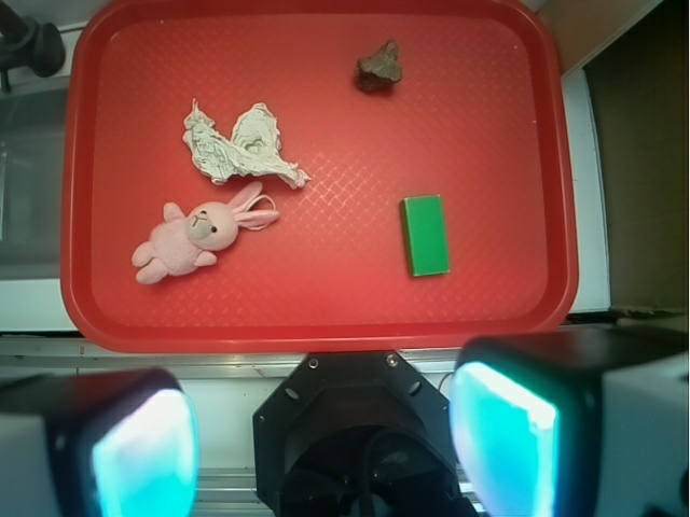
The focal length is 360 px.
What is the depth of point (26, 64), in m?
0.277
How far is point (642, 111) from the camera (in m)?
0.254
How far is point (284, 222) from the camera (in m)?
0.286
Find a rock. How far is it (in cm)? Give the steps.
Position in the image: (381, 67)
Edges: (356, 71), (398, 63)
Size in pixels = √((398 - 356)² + (71 - 63)²) = 43 px
Real size ≈ 3.3 cm
Depth = focal length · real size / size in pixels = 360 · 3.3 / 43 = 27.6 cm
